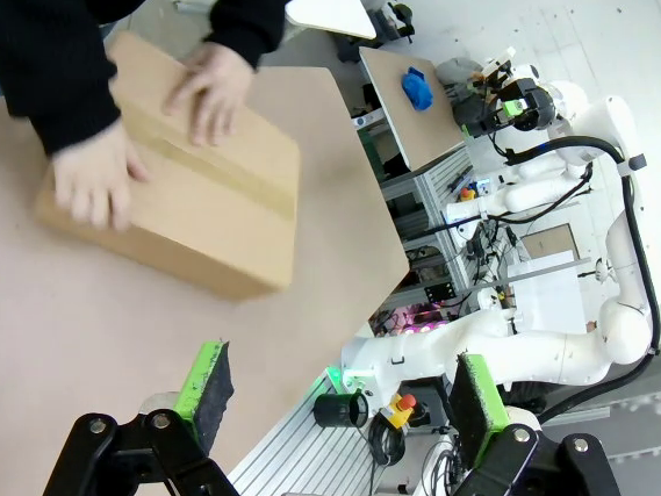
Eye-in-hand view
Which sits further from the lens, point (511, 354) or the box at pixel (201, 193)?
Point (511, 354) is further away.
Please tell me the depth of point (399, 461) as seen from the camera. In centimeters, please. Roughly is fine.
I'd say 112 cm.
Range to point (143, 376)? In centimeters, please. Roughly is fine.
48 cm from the camera.
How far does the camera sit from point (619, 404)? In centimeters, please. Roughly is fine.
Somewhere near 259 cm.
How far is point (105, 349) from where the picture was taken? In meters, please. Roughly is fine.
I'd say 0.45 m.
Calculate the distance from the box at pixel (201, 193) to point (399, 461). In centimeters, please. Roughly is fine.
Around 99 cm, point to point.
